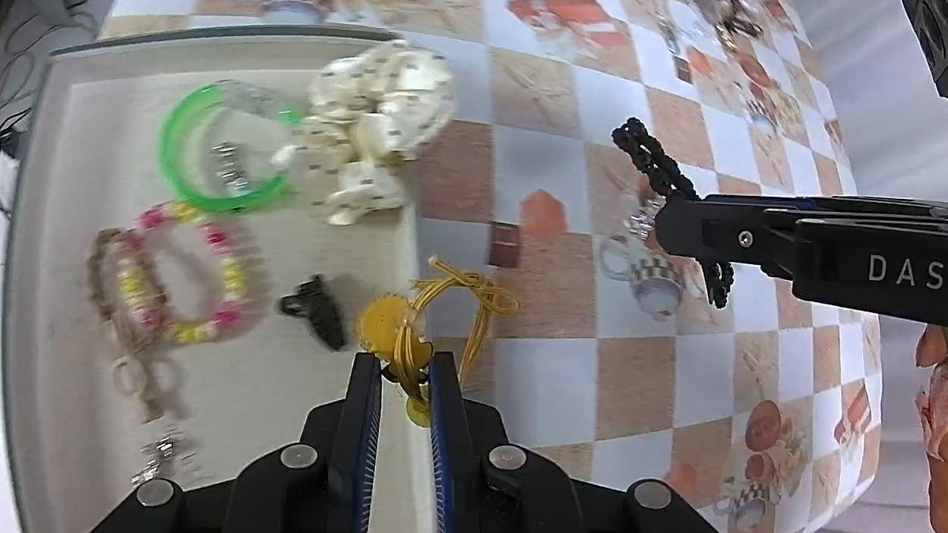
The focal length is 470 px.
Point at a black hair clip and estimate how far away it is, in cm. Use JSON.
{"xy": [309, 301], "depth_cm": 21.4}
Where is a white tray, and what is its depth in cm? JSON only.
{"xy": [246, 393], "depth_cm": 21.1}
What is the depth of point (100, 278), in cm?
20.5
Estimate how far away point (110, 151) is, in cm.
22.5
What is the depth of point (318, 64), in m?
0.259
